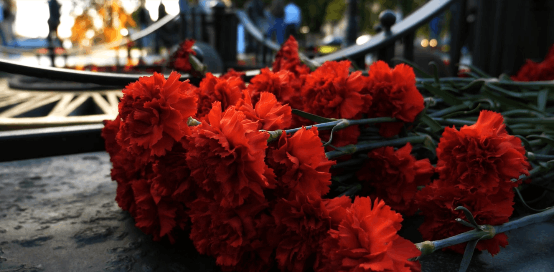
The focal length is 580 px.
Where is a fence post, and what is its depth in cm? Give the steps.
Location: (386, 27)
Endpoints: (386, 62), (387, 9)
Span in the image = √((387 − 386)² + (62 − 9)²) = 53 px
Real span ≈ 8.6 cm
Distance from the camera = focal length × real span / span in the image = 580 × 8.6 / 53 = 94.1 cm
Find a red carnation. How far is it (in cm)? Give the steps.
Location: (229, 156)
Endpoints: (213, 103), (244, 198)
Span in the image = √((244 − 213)² + (198 − 103)²) = 100 px
Real span ≈ 7.1 cm
Distance from the camera = focal length × real span / span in the image = 580 × 7.1 / 100 = 41.2 cm
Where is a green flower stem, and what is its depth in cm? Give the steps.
Location: (324, 125)
Endpoints: (190, 123), (398, 120)
Span in the image = √((398 − 190)² + (123 − 120)²) = 208 px
Real span ≈ 18.0 cm
Distance from the camera = focal length × real span / span in the image = 580 × 18.0 / 208 = 50.2 cm
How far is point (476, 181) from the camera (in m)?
0.478
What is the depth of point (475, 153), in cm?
47.2
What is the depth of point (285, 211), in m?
0.451
